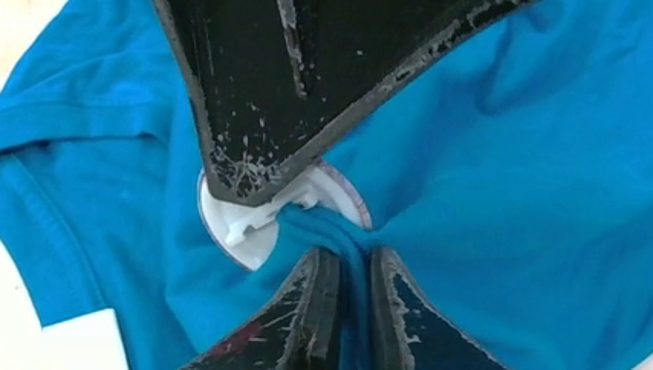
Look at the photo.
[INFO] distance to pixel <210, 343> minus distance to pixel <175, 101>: -6.6 cm
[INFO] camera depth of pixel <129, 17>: 32.1 cm
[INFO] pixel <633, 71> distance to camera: 32.7 cm
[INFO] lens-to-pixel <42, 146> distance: 27.9 cm
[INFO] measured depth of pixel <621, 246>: 27.1 cm
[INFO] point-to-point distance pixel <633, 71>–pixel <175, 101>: 22.7 cm
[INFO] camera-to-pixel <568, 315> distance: 25.3 cm
